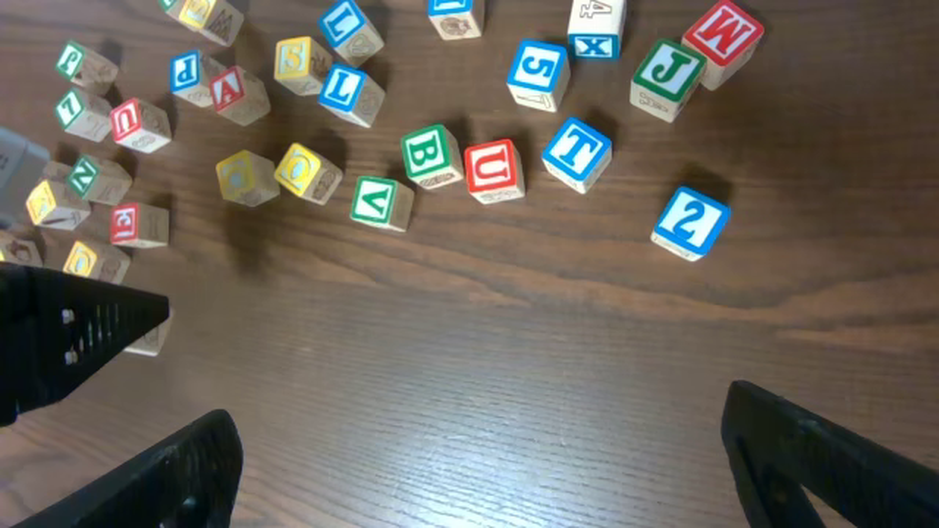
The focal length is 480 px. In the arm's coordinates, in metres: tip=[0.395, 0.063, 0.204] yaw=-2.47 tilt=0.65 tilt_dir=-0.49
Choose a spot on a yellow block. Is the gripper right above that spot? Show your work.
Yellow block: pixel (298, 167)
Going straight down, the gripper lands at: (564, 370)
Gap right in the picture ≈ -0.176 m
Gap up in the picture ≈ 0.136 m
Picture right, in the arm's axes = (cos(yaw), sin(yaw)) = (cos(-2.47), sin(-2.47)) = (-0.783, -0.622)
Picture up, in the arm's axes = (-sin(yaw), cos(yaw)) = (0.622, -0.783)
Move = gap right × picture right + gap up × picture up = -0.176 × (-0.783, -0.622) + 0.136 × (0.622, -0.783) = (0.222, 0.003) m
New position = tip + move = (0.395, 0.063) + (0.222, 0.003) = (0.617, 0.066) m
Distance to move = √(0.222² + 0.003²) = 0.222 m
Lined up (within 0.02 m)? 0.222 ≥ 0.02, so no
